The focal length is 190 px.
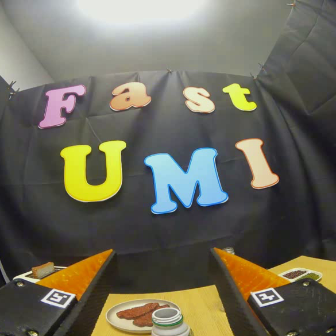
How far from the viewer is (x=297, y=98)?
0.883m

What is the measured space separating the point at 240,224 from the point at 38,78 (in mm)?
2468

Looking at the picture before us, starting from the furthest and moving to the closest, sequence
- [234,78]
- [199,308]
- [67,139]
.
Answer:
1. [234,78]
2. [67,139]
3. [199,308]

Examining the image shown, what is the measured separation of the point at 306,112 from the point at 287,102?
0.552 feet

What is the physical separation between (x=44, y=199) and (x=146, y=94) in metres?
0.839

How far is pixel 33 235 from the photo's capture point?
0.642 meters

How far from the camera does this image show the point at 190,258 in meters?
0.699

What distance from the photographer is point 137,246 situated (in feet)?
2.295

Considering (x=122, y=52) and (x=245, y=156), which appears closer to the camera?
(x=245, y=156)

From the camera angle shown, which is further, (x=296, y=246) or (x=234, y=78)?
(x=234, y=78)

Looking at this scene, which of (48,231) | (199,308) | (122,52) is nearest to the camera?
(199,308)

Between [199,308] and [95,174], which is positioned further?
[95,174]

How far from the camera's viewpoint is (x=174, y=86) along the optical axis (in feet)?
3.525

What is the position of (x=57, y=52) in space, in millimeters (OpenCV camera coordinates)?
(-1274, -1574, 1490)

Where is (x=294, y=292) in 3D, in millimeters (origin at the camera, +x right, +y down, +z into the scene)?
(66, 72, 58)

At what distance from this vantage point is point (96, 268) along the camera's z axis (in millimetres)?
106

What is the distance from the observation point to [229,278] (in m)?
0.094

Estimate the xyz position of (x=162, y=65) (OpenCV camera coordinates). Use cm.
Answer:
(-6.3, -136.0, 188.1)

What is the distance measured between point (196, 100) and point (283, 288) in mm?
1112

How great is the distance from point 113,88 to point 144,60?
1152 millimetres

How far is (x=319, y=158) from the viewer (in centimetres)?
81.8

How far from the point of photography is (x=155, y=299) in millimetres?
496

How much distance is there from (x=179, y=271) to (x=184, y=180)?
1.515 feet
